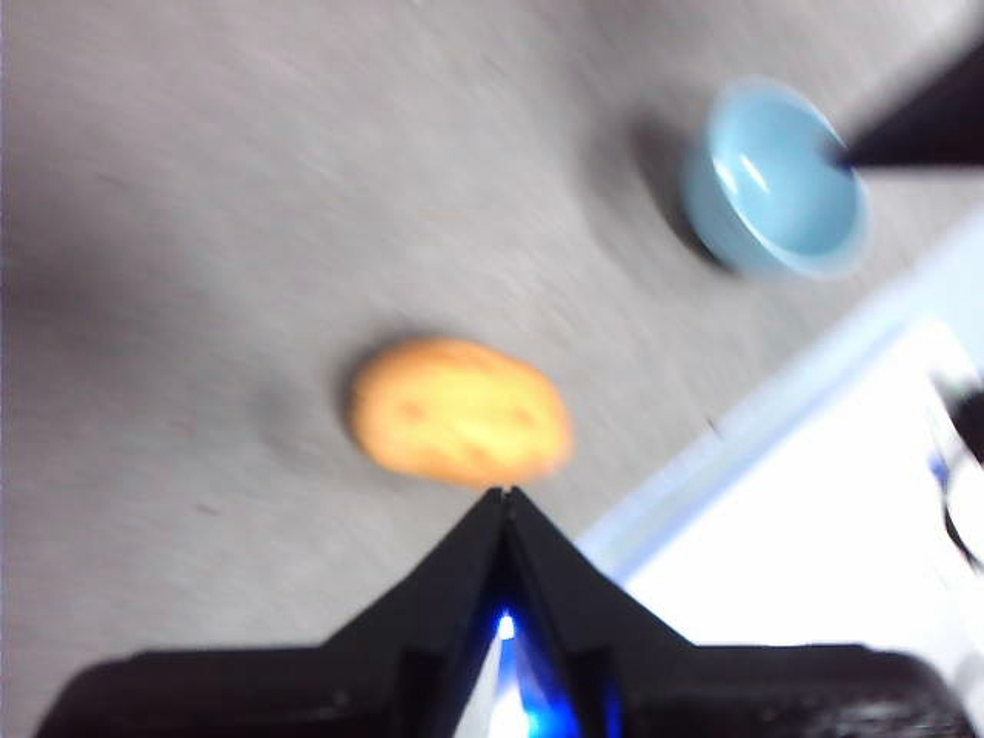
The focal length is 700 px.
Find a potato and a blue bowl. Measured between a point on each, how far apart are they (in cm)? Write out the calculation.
Potato: pixel (455, 411), depth: about 28.9 cm
Blue bowl: pixel (771, 203), depth: about 46.5 cm
Difference in the image plane: about 23.5 cm
Depth difference = 46.5 - 28.9 = 17.6 cm
Distance = sqrt(difference in the image plane^2 + depth difference^2) = sqrt(23.5^2 + 17.6^2) = 29.4 cm
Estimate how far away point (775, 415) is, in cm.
43.0
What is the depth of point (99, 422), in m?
0.270
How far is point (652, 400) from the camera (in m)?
0.389
